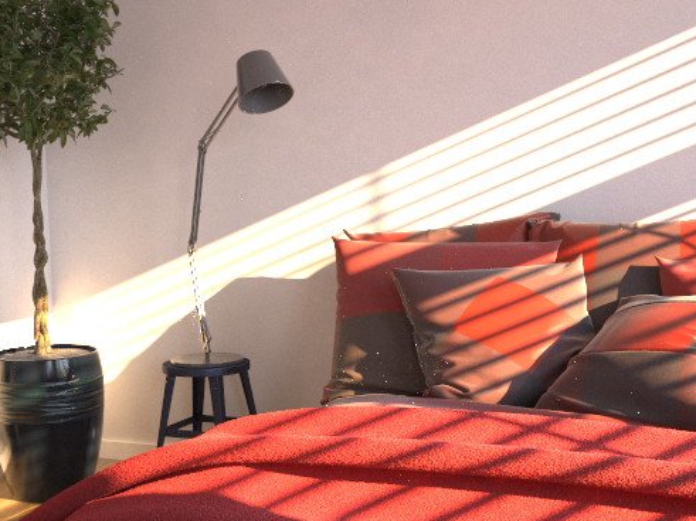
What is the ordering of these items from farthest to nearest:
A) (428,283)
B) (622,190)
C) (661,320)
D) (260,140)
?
(260,140) → (622,190) → (428,283) → (661,320)

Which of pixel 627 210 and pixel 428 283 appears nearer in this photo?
pixel 428 283

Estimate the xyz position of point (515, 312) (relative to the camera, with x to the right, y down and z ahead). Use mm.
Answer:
(493, 153, 3772)

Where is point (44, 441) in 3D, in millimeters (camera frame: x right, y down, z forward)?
(-1105, 659, 4511)

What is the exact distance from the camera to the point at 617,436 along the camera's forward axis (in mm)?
2768

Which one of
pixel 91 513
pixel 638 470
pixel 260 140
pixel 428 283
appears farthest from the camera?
pixel 260 140

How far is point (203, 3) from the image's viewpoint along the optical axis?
4930mm

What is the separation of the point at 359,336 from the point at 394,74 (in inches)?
45.2

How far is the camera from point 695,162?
427cm

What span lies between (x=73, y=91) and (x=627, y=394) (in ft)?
7.69

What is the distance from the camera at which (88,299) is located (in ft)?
17.3

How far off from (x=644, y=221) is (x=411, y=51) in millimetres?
1032

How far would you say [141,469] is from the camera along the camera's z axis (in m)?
2.82

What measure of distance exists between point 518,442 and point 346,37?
7.55 ft

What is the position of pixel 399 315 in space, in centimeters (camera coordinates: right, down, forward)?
(16, 17, 397)

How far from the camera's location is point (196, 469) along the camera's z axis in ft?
9.29

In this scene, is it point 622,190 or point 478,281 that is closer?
point 478,281

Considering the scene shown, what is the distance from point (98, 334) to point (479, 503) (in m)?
3.03

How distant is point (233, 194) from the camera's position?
495cm

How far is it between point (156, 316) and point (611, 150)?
1.95m

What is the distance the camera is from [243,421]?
3.18 metres

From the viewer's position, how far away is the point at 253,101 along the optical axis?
4269 millimetres
